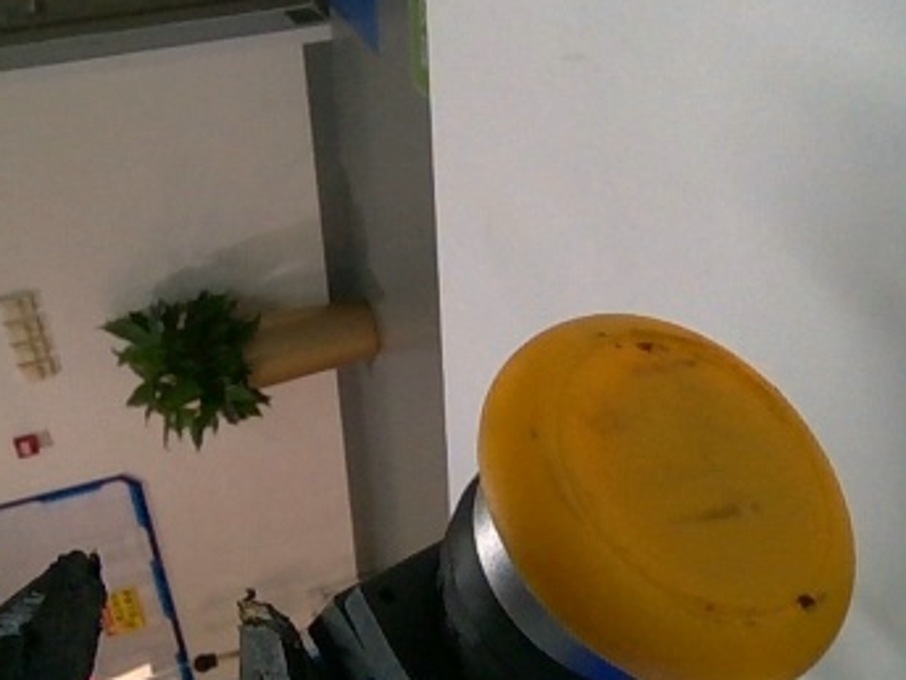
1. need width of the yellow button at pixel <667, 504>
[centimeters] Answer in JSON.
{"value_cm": 3.6}
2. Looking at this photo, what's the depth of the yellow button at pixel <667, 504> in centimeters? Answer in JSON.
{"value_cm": 8.8}
